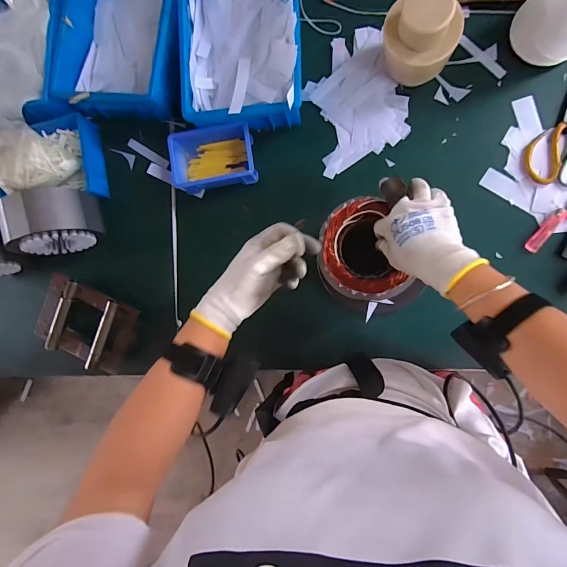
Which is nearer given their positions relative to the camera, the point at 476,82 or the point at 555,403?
the point at 555,403

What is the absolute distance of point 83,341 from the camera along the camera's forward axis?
69.0 centimetres

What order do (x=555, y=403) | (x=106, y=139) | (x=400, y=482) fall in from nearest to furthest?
(x=400, y=482) → (x=555, y=403) → (x=106, y=139)

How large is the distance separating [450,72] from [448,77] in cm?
1.1

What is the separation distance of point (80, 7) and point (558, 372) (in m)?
0.93

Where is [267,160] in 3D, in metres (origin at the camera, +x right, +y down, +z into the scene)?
(-0.029, -0.228, 0.660)

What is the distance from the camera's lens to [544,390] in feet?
0.99

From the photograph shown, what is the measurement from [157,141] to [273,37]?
280 millimetres

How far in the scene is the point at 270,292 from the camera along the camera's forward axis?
17.73 inches

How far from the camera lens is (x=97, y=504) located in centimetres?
30.9

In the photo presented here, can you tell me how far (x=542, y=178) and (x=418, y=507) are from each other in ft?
1.93

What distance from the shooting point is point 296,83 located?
573mm

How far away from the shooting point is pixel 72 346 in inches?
27.00

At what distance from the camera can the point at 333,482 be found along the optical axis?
223mm

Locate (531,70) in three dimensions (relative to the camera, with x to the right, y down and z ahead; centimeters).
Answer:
(41.3, -35.2, 57.8)

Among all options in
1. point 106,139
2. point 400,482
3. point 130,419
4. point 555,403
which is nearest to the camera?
point 400,482

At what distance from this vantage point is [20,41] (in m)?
0.61

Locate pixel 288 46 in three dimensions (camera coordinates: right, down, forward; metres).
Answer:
(0.009, -0.379, 0.571)

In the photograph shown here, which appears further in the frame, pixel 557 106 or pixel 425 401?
pixel 557 106

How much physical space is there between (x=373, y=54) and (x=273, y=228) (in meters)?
0.42

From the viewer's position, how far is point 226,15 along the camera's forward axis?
63.5 centimetres

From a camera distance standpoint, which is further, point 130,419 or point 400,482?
point 130,419

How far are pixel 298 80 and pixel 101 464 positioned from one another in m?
0.59
